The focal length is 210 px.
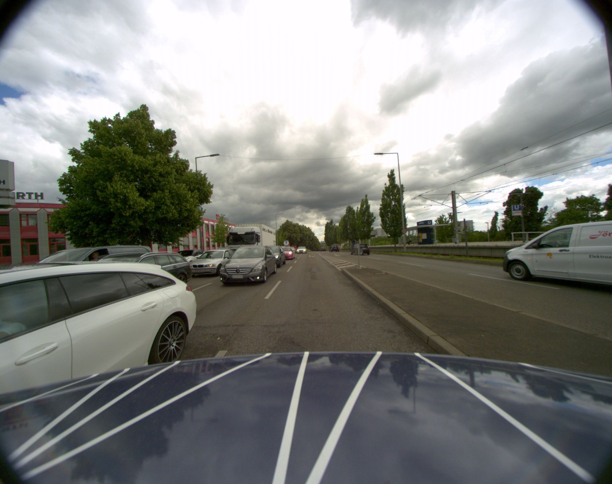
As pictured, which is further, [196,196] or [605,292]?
[196,196]

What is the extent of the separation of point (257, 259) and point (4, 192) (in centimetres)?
2239

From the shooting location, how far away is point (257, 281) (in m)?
8.23

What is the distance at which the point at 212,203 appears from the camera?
1872 centimetres

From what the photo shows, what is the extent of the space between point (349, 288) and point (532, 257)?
6.08 m

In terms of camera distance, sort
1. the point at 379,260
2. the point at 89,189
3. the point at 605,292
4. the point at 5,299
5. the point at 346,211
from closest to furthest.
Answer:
1. the point at 5,299
2. the point at 605,292
3. the point at 89,189
4. the point at 379,260
5. the point at 346,211

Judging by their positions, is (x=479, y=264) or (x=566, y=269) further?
(x=479, y=264)

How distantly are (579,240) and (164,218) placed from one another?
18842 millimetres

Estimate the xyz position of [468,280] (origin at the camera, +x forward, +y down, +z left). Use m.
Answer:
(8.57, 1.44, -6.44)

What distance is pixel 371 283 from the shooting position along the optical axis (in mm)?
7837

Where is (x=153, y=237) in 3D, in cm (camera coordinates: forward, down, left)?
(1911, -59, 1368)

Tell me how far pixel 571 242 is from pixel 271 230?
21546 millimetres

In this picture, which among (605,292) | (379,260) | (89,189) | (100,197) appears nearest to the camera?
(605,292)

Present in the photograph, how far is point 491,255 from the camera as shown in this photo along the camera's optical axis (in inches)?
758

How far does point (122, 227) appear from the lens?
43.3 ft

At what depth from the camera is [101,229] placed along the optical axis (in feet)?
43.6

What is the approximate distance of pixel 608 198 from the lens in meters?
29.4

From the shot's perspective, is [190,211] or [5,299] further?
[190,211]

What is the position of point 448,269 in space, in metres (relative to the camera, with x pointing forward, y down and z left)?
(11.69, 1.35, -7.70)

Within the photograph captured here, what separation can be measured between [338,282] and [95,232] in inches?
566

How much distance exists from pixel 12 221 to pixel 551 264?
4420 centimetres

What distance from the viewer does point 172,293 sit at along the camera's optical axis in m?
3.23

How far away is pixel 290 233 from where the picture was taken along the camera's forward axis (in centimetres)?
7432
